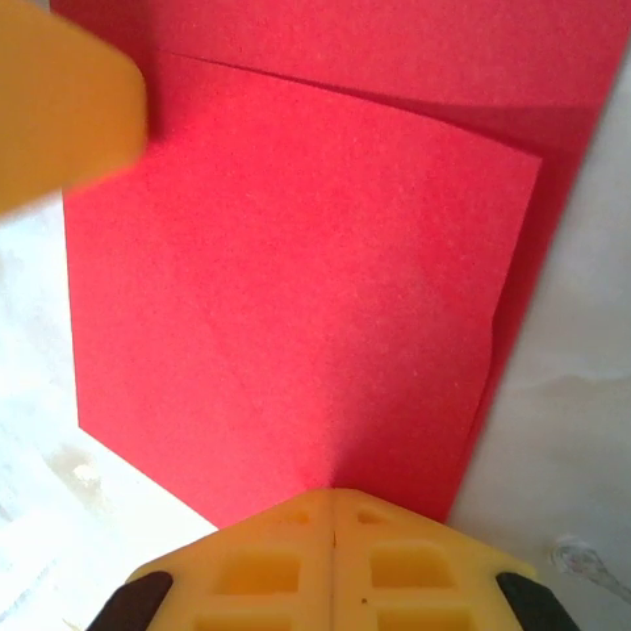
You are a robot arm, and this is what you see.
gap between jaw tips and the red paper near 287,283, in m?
My estimate: 0.044 m.
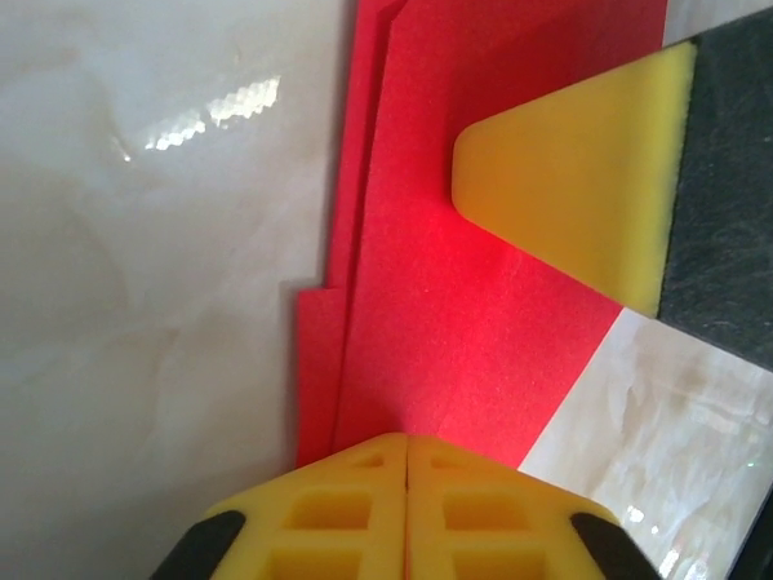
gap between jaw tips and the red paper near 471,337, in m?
My estimate: 0.027 m.
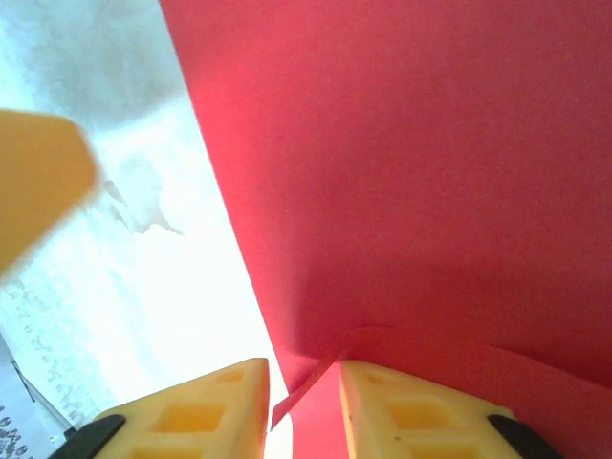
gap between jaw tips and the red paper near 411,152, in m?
My estimate: 0.060 m.
